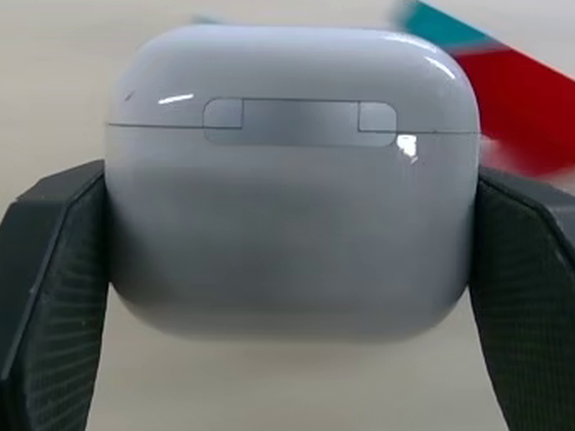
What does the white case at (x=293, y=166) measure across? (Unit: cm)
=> Just about 5.0 cm.
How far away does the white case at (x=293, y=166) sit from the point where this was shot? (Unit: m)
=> I'd estimate 0.085 m.
